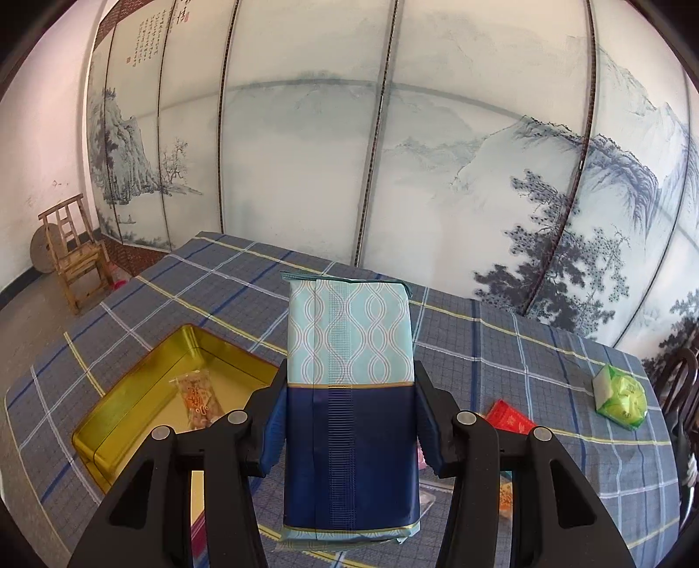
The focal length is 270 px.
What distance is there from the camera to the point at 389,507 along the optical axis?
0.076m

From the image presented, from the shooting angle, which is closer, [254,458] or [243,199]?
[254,458]

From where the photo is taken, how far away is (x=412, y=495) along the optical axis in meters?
0.079

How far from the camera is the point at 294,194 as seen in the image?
2.304ft

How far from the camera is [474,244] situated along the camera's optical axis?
0.609 meters

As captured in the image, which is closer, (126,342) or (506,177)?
(126,342)

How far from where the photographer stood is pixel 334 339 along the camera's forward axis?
0.347 ft

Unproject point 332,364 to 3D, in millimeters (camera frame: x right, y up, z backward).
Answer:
(-7, -26, -101)

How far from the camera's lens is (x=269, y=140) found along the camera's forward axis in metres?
0.635

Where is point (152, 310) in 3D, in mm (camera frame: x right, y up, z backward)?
(-352, -26, -383)

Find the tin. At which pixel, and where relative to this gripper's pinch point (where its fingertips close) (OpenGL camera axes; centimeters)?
(131,380), offset (-26.2, -6.4, -9.9)

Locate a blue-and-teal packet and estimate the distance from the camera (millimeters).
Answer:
(350, 393), 96 millimeters

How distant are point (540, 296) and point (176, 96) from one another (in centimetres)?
141.6

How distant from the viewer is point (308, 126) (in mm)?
585

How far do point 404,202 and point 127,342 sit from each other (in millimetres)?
649

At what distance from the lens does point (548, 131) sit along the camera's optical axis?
1.292ft

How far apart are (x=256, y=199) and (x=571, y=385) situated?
36.25 inches

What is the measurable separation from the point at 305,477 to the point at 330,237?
2.290 feet

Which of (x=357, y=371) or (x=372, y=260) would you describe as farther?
(x=372, y=260)
